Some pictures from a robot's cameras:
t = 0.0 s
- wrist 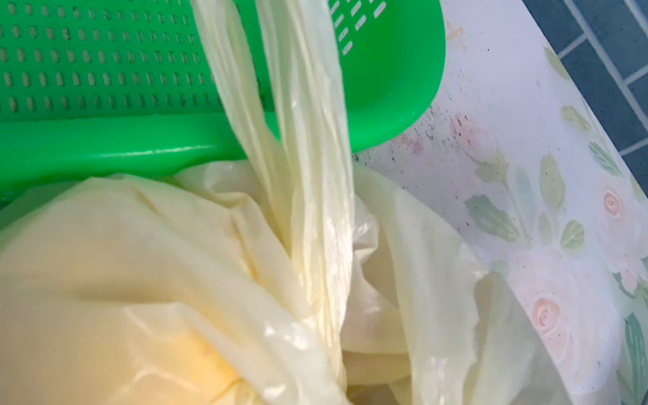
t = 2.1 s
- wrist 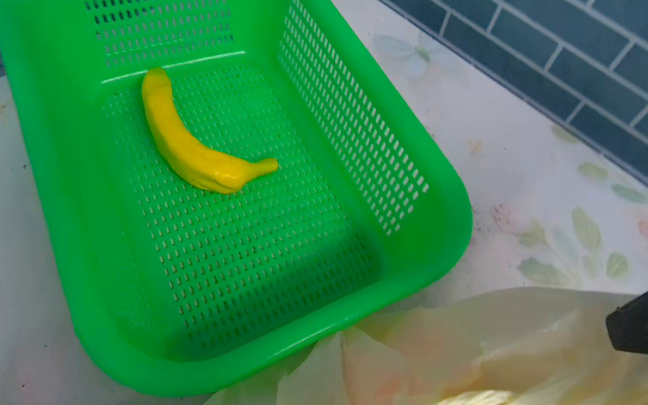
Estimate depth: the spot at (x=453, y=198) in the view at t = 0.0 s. Estimated at 29.0cm.
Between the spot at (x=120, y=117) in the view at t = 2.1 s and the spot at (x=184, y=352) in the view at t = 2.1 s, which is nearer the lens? It looks like the spot at (x=184, y=352) in the view at t = 2.1 s is nearer.
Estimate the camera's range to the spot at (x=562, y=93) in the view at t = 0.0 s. The spot at (x=562, y=93) in the view at t = 0.0 s sits about 39.8cm away.
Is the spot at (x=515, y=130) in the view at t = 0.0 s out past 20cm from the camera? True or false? True.
